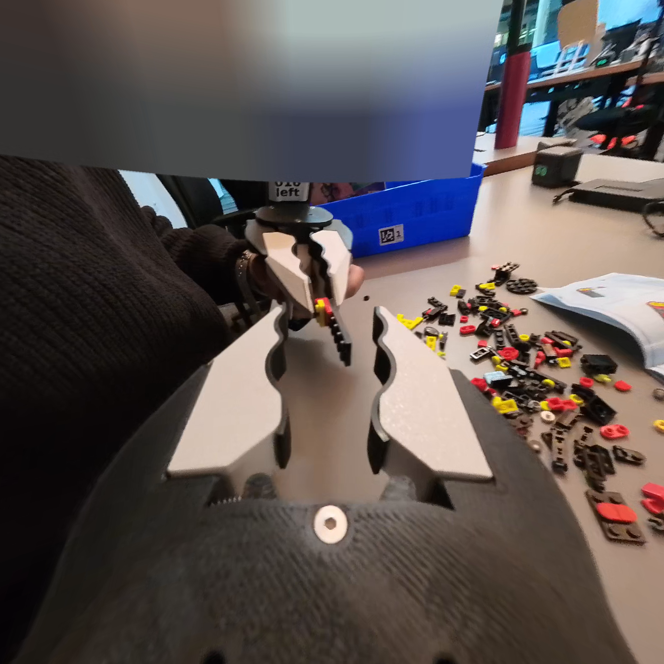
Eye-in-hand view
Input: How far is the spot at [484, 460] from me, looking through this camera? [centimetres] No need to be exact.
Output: ~6 cm
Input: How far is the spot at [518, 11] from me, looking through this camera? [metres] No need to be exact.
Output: ~1.10 m
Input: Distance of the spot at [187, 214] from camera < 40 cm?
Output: no
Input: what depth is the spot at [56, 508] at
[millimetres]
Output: ~147 mm
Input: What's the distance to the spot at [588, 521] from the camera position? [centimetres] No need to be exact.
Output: ~16 cm
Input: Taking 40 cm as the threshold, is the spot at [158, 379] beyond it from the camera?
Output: no
